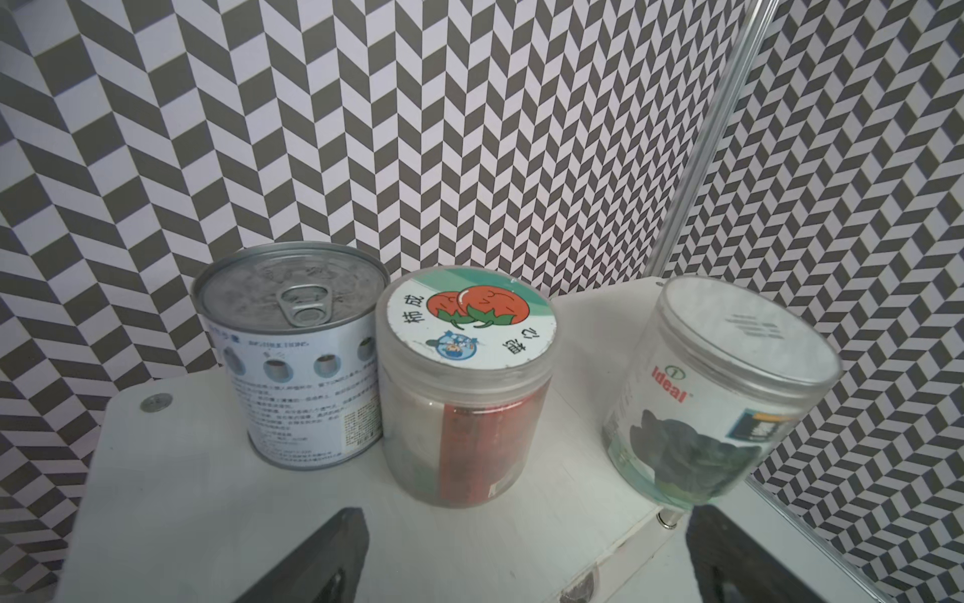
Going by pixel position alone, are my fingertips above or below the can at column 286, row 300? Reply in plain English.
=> The fingertips appear below the can at column 286, row 300 in the shot.
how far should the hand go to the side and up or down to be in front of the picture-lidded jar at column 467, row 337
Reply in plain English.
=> 0.017 meters to the left and 0.018 meters up in the gripper's frame.
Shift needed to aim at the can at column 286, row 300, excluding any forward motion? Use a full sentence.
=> Move 0.097 meters to the left and 0.029 meters up to align with the can at column 286, row 300.
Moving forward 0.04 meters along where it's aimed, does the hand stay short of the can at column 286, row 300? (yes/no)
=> Yes.
